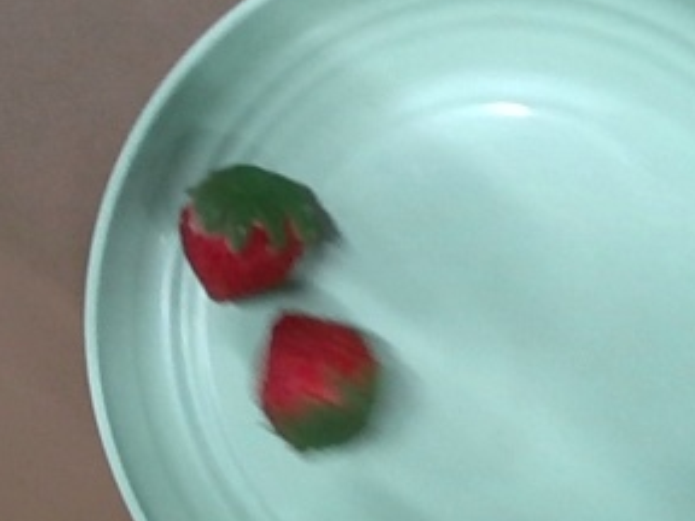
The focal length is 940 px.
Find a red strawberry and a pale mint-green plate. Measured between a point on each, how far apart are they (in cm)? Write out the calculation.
Red strawberry: pixel (317, 370), depth: about 22.3 cm
Pale mint-green plate: pixel (645, 256), depth: about 22.4 cm
Offset in the image plane: about 8.3 cm
Depth offset = 22.4 - 22.3 = 0.1 cm
Distance = sqrt(offset in the image plane^2 + depth offset^2) = sqrt(8.3^2 + 0.1^2) = 8.3 cm
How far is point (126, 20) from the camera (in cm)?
24.6
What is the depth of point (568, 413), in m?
0.23
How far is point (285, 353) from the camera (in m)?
0.23
